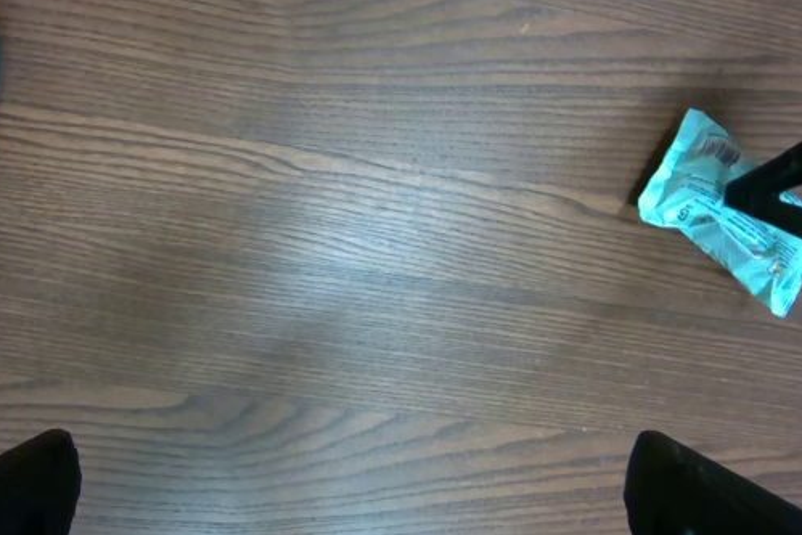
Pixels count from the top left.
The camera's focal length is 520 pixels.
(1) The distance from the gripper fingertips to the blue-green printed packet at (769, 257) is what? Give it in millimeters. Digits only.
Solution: 356
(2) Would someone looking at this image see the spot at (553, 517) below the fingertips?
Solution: yes
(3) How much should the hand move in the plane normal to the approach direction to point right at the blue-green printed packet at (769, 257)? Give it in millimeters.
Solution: right: 267; down: 61
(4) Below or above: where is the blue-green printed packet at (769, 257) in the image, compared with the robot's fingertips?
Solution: above
